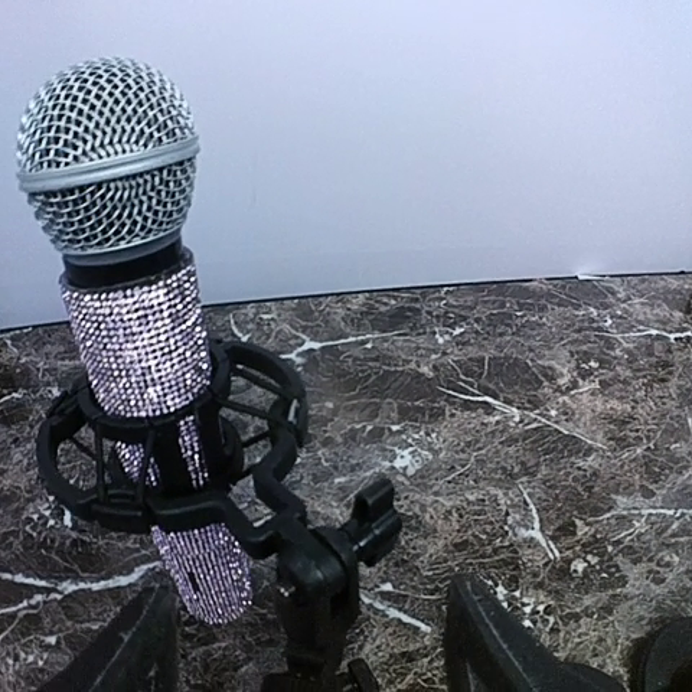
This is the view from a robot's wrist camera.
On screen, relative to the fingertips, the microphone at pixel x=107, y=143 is higher.
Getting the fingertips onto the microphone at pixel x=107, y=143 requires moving 1.8 inches to the left, 3.5 inches up and 1.9 inches forward.
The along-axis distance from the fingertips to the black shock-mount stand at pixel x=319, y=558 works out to 0.7 inches.
